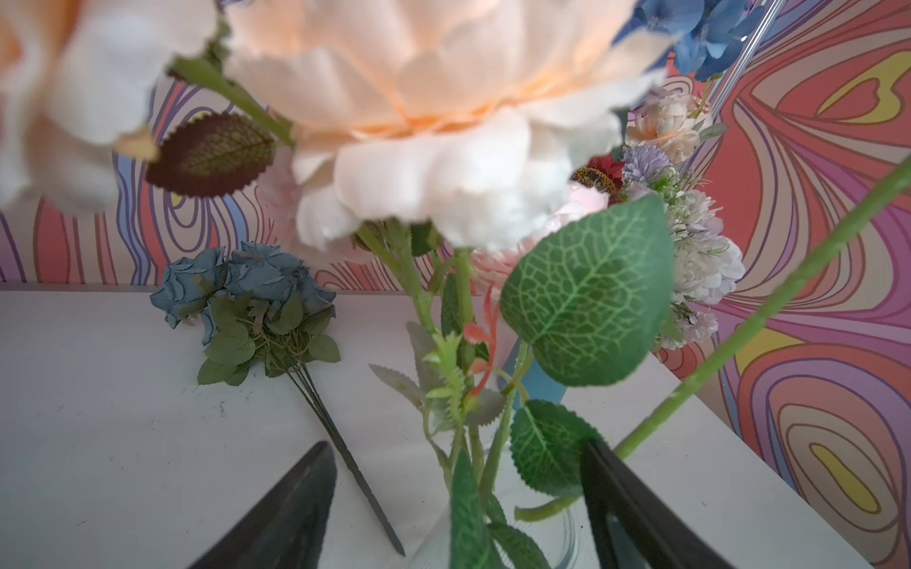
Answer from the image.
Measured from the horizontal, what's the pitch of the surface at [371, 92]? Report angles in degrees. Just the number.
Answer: 87
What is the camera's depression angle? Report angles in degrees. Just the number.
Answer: 30
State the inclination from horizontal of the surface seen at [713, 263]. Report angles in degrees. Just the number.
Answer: 52
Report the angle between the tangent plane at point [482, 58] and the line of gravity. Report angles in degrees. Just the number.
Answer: 1
